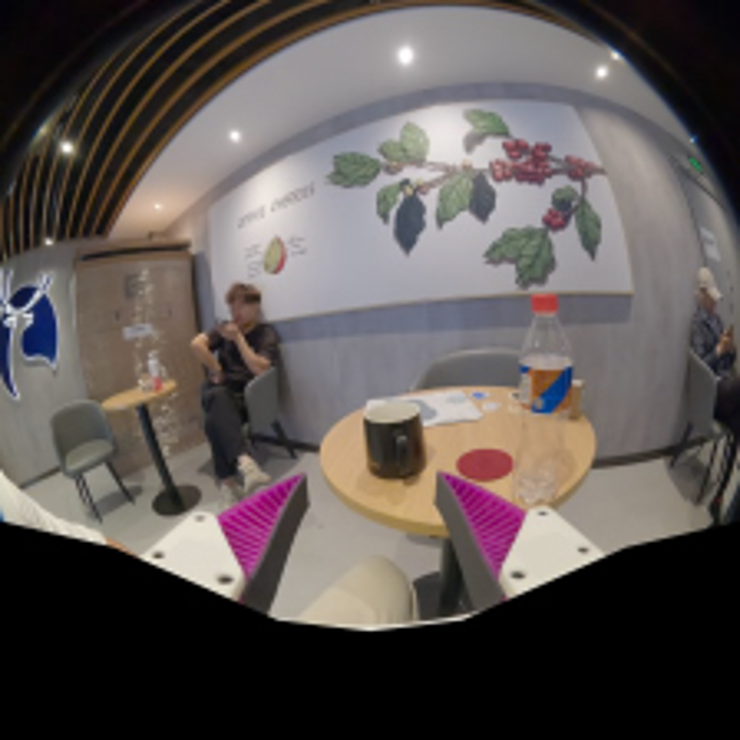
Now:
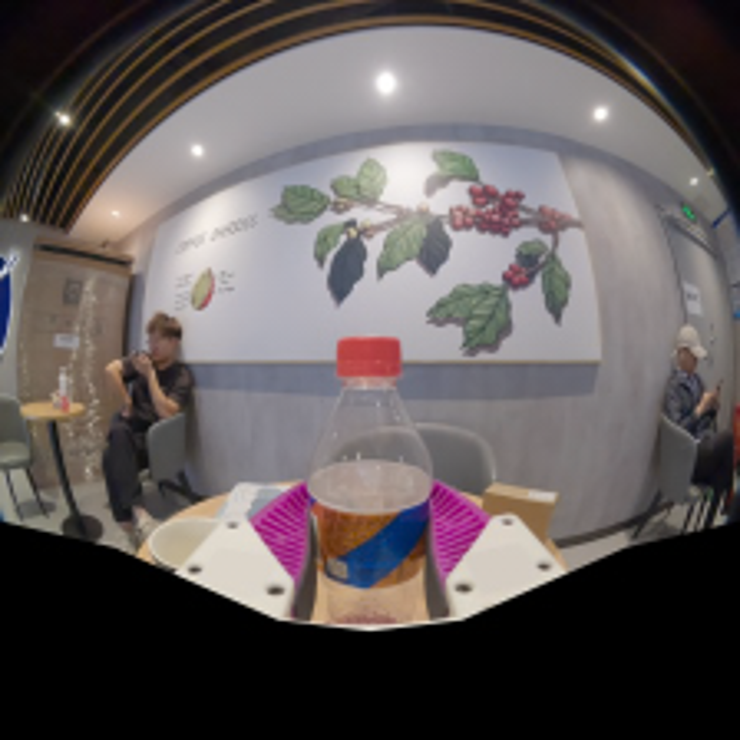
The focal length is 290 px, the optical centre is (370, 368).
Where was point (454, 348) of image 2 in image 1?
[509, 283]
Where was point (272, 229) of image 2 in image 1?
[332, 194]
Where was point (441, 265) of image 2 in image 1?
[490, 213]
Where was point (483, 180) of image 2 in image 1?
[513, 134]
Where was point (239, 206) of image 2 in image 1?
[292, 178]
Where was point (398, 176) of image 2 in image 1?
[438, 137]
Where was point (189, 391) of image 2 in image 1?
[276, 347]
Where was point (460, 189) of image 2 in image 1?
[496, 145]
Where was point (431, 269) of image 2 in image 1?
[482, 217]
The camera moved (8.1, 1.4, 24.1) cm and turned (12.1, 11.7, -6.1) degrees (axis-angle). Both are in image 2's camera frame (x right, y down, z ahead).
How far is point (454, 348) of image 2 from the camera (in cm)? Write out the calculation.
In image 1: (509, 283)
Lens distortion: too large to triangulate
Depth ≈ 120.0 cm
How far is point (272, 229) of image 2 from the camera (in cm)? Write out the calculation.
In image 1: (332, 194)
Lens distortion: too large to triangulate
Depth ≈ 139.9 cm
